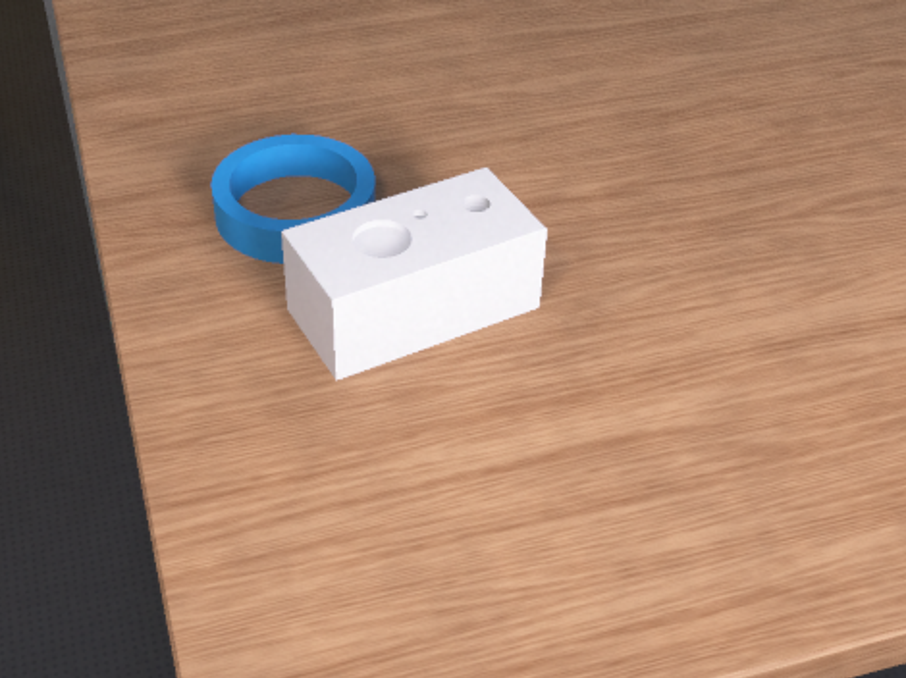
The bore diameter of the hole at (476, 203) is 1.5 centimeters.
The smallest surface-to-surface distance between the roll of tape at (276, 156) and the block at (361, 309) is 3.0 centimeters.
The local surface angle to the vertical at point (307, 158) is 0°.
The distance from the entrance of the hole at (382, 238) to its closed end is 0.4 centimeters.
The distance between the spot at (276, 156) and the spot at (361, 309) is 18.4 centimeters.
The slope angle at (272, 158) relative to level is 89°.
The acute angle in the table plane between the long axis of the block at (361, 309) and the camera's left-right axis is 29°.
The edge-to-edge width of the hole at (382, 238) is 3.2 centimeters.
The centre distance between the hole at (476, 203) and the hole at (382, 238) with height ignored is 5.9 centimeters.
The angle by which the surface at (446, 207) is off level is 0°.
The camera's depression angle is 43°.
